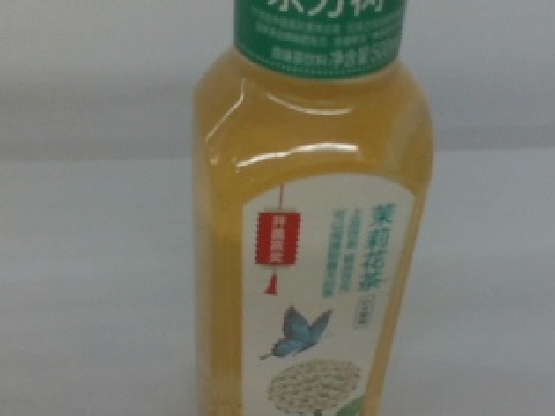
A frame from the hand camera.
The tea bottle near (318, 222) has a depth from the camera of 19.8 cm.
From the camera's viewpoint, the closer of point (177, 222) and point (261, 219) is point (261, 219).
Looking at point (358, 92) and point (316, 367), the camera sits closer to point (358, 92).
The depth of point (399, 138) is 20.1 cm.
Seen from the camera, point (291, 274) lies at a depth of 20.8 cm.
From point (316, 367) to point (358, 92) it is 8.7 cm.
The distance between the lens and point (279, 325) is 22.0 cm.
